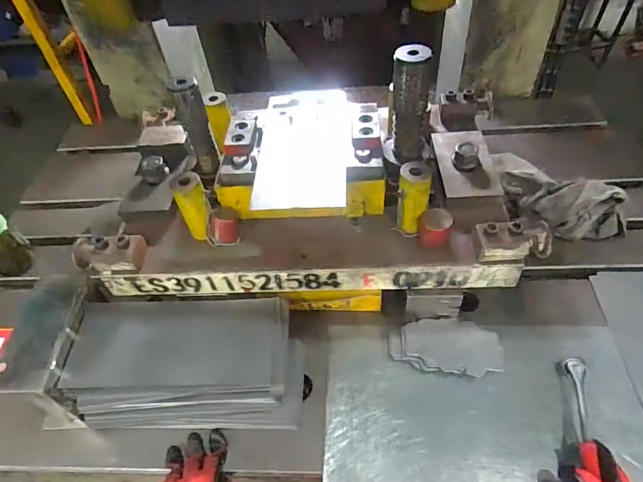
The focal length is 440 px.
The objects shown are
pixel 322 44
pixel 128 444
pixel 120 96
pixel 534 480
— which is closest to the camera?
pixel 534 480

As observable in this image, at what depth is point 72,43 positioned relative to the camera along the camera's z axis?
116.3 centimetres

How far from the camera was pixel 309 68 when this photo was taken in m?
2.353

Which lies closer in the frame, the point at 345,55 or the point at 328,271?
the point at 328,271

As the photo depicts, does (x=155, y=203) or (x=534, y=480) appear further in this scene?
(x=155, y=203)

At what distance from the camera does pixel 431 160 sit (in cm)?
68.7

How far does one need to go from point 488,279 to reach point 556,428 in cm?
20.3

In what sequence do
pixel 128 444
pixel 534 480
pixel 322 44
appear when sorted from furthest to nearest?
pixel 322 44, pixel 128 444, pixel 534 480

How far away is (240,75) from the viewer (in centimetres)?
216.2

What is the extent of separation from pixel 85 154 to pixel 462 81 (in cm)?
93.2

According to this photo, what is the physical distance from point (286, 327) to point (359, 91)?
1.163 metres

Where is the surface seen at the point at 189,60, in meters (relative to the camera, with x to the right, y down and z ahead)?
(-0.349, -0.480, 1.161)

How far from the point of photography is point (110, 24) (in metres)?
0.946

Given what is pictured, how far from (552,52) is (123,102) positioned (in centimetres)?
178.8

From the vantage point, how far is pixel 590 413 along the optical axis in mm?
576

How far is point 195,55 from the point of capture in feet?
3.995

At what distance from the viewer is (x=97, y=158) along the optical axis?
1102 mm

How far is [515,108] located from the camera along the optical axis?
3.335 feet

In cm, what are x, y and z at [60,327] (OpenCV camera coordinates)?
(-33.9, 11.3, 56.9)

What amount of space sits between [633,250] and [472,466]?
459 millimetres

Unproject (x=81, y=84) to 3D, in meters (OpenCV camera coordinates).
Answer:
(-0.670, -0.438, 1.222)

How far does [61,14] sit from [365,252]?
1.065m
